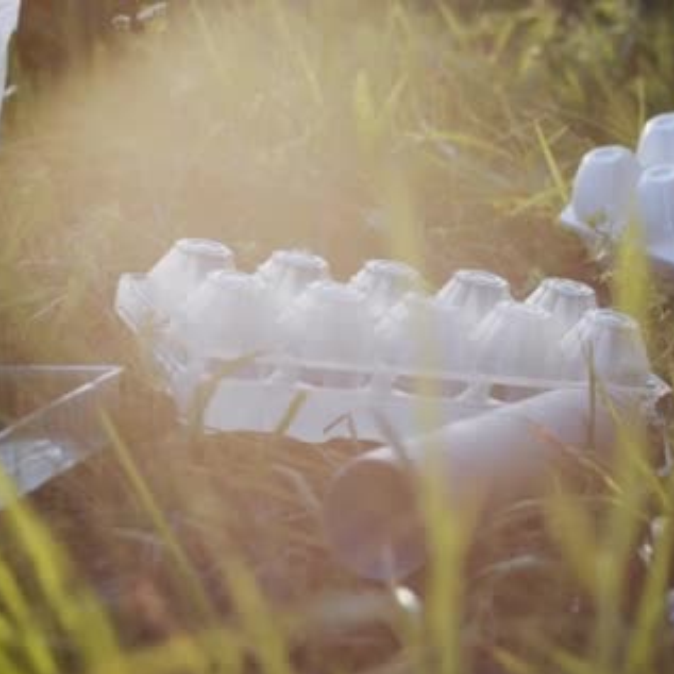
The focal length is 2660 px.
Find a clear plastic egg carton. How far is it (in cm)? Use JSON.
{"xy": [364, 345], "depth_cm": 119.7}
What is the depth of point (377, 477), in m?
1.062
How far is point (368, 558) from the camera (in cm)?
105.9
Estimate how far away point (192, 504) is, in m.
1.116
